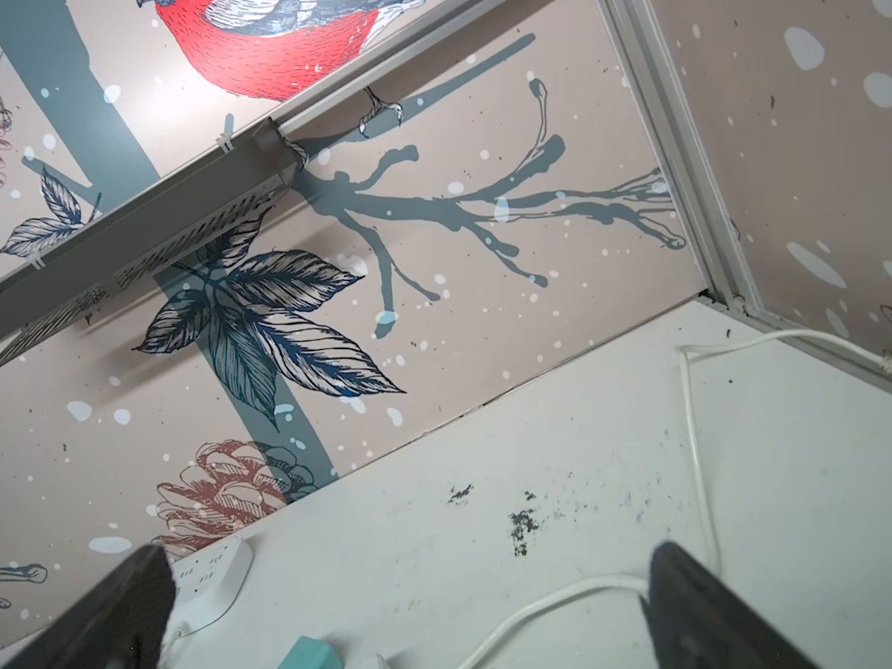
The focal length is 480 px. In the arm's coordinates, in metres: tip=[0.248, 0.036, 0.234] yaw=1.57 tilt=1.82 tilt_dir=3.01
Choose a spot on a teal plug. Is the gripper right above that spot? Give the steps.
Teal plug: at (313, 666)
Spot straight below the gripper: below the picture
Gap right in the picture: about -0.181 m
Gap up in the picture: about 0.222 m
Picture right, in the arm's axes = (cos(yaw), sin(yaw)) = (cos(1.57), sin(1.57)) = (0.001, 1.000)
Picture up, in the arm's axes = (-sin(yaw), cos(yaw)) = (-1.000, 0.001)
Move = gap right * picture right + gap up * picture up = -0.181 * (0.001, 1.000) + 0.222 * (-1.000, 0.001) = (-0.222, -0.181) m
New position = tip + move = (0.248, 0.036) + (-0.222, -0.181) = (0.026, -0.145) m
Length of the move = sqrt((-0.222)^2 + (-0.181)^2) = 0.286 m
Lined up (within 0.02 m)? 0.286 >= 0.02, so no
